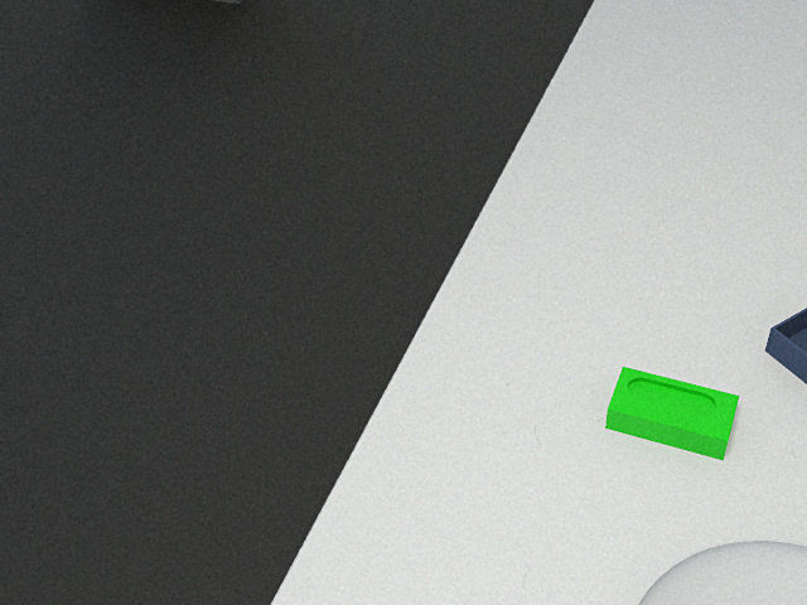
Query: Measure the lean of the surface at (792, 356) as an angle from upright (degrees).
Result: 0 degrees.
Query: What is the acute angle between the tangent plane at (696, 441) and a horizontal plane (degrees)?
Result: 90 degrees.
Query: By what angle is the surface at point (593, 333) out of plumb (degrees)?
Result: 90 degrees.
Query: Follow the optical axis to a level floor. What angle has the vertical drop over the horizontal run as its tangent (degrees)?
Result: 44 degrees.
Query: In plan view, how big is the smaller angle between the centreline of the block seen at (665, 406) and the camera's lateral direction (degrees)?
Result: 23 degrees.
